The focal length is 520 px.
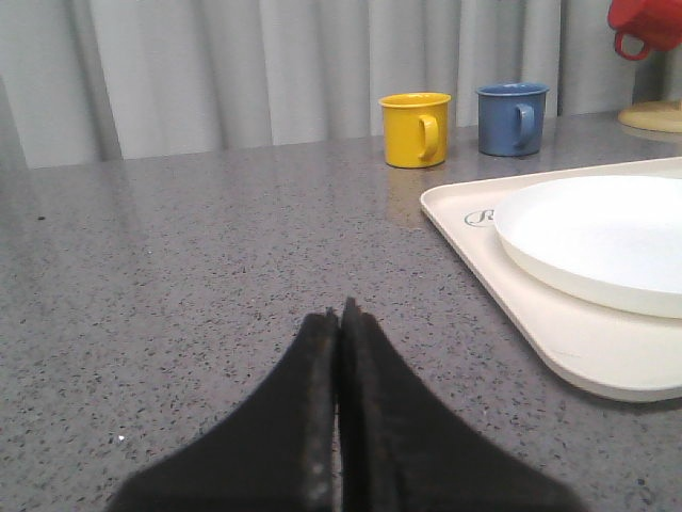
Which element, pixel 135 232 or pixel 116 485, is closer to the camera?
pixel 116 485

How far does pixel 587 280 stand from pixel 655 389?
0.257 ft

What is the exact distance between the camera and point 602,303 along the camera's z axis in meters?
0.283

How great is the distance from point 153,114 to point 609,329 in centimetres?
61.3

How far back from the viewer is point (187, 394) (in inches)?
9.78

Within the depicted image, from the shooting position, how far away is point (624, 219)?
39.0 centimetres

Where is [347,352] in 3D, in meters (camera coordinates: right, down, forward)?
(0.001, 0.025, 0.107)

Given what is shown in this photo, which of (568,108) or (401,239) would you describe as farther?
(568,108)

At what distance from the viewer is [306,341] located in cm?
10.4

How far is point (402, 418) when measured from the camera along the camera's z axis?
0.246 ft

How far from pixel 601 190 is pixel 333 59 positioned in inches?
16.56

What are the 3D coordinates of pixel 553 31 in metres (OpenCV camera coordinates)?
(0.289, -0.274, 0.719)

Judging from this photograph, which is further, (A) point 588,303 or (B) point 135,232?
(B) point 135,232

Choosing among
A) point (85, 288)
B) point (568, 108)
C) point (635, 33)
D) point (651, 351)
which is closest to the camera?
point (651, 351)

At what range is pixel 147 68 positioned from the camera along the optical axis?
67.7 cm

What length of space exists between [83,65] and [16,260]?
0.367 metres

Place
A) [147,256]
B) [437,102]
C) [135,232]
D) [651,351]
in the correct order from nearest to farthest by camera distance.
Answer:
[651,351] < [147,256] < [135,232] < [437,102]

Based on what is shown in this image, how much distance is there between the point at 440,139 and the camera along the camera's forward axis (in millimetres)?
567

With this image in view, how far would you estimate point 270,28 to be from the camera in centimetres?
67.5

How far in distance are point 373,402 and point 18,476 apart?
0.199m

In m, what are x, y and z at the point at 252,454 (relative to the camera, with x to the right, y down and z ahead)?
(-0.011, 0.027, 0.064)

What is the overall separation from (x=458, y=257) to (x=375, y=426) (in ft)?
0.976

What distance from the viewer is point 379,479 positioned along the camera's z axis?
6.6 cm
